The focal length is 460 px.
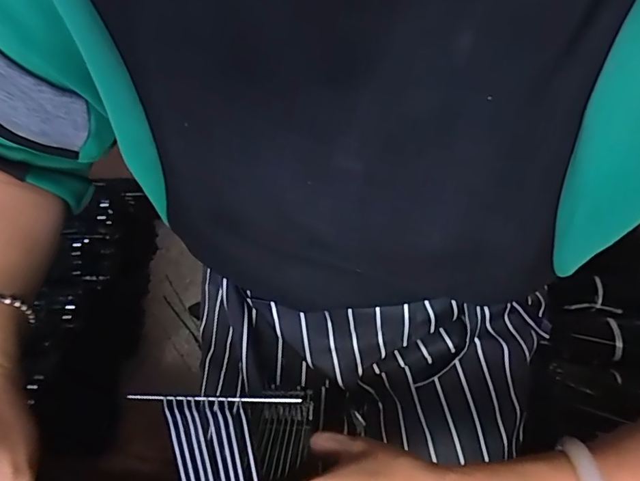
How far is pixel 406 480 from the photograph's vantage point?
245 millimetres

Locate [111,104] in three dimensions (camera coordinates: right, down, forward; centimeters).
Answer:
(-12.8, -8.3, 28.3)

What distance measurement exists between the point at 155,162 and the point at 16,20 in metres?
0.110

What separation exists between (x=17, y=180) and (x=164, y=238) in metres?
0.924

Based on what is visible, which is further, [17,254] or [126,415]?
[126,415]

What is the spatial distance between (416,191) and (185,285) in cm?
101.5

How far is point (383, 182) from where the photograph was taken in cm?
26.5

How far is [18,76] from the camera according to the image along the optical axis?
284mm

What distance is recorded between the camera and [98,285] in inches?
37.40

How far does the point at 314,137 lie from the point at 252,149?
0.040 metres

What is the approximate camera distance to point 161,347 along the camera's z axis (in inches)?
44.57

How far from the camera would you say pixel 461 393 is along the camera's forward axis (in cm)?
44.0

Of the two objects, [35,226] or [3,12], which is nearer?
[3,12]

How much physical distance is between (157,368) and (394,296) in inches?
34.95

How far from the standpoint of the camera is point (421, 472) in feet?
0.811

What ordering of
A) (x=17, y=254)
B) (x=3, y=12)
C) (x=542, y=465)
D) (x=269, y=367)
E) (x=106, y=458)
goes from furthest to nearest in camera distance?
(x=106, y=458), (x=269, y=367), (x=17, y=254), (x=3, y=12), (x=542, y=465)

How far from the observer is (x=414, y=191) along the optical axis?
0.855 ft

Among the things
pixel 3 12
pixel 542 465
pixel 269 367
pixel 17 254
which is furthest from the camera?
pixel 269 367

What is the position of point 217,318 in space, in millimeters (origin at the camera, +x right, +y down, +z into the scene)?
(-106, 81, 481)

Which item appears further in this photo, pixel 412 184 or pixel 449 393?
pixel 449 393

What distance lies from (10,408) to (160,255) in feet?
3.271

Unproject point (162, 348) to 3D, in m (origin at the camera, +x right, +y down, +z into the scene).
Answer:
(-0.386, 0.263, 1.129)

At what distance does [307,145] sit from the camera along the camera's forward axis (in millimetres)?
267
